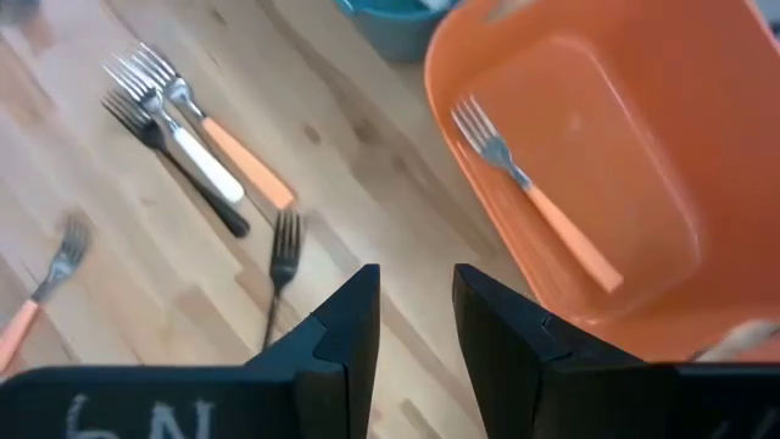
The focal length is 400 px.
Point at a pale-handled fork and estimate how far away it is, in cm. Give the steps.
Position in the image: (472, 121)
Edges: (457, 103), (612, 290)
Span in the image = √((612 - 457)² + (290 - 103)²) = 243 px
Real span ≈ 20.6 cm
Distance = focal length × real span / span in the image = 400 × 20.6 / 243 = 33.9 cm
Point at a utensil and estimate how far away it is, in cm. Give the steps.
Position in the image: (134, 117)
Edges: (108, 92), (247, 230)
Span in the image = √((247 - 108)² + (230 - 92)²) = 196 px
Real span ≈ 18.9 cm
Distance = focal length × real span / span in the image = 400 × 18.9 / 196 = 38.6 cm
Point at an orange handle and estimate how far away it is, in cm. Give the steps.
Position in the image: (261, 176)
Edges: (203, 122), (289, 203)
Span in the image = √((289 - 203)² + (203 - 122)²) = 118 px
Real span ≈ 11.1 cm
Distance = focal length × real span / span in the image = 400 × 11.1 / 118 = 37.6 cm
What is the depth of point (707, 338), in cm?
27.5
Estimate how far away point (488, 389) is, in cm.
8.4
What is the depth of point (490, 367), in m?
0.082
